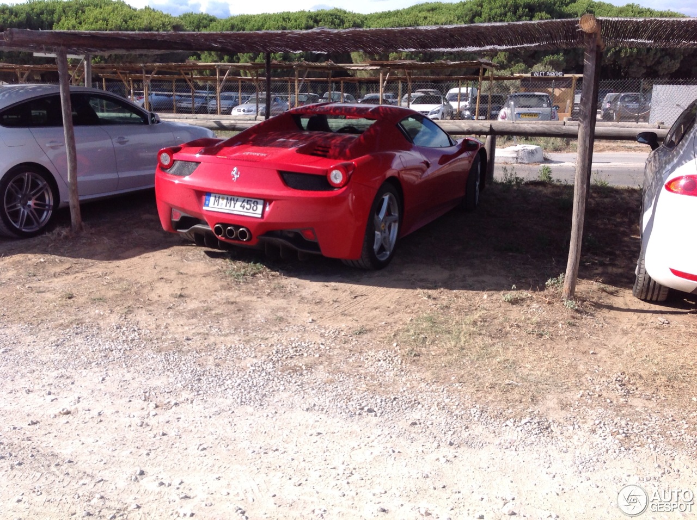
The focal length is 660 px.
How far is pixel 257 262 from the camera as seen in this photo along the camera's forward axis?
19.3 feet

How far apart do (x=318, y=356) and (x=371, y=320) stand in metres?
0.69

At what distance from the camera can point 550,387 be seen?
12.4ft

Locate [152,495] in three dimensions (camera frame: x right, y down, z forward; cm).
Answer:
(-82, 99, 278)

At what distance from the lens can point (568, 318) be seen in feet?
15.7

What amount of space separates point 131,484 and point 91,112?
18.9ft

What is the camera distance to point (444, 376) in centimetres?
390

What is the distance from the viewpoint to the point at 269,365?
13.2ft

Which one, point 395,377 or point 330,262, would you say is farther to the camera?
point 330,262

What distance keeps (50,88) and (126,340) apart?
410 cm

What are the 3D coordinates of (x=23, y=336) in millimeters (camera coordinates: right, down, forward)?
(-2165, 509, 4402)

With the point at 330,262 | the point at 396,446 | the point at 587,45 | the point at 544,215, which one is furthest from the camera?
the point at 544,215

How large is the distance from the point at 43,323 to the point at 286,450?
7.85 feet

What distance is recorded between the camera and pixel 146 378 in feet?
12.6

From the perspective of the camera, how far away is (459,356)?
415 centimetres

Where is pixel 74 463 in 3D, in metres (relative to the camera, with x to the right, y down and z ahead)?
(-1.24, 0.92, 3.00)

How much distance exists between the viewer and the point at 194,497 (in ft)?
9.09

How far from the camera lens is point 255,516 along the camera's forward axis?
2.66 m

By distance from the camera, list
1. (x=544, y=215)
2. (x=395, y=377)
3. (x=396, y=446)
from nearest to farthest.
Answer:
(x=396, y=446) < (x=395, y=377) < (x=544, y=215)

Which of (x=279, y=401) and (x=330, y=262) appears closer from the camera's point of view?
(x=279, y=401)

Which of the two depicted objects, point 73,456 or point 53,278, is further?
point 53,278

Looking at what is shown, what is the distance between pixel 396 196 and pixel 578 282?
5.63 feet

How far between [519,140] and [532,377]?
1831cm
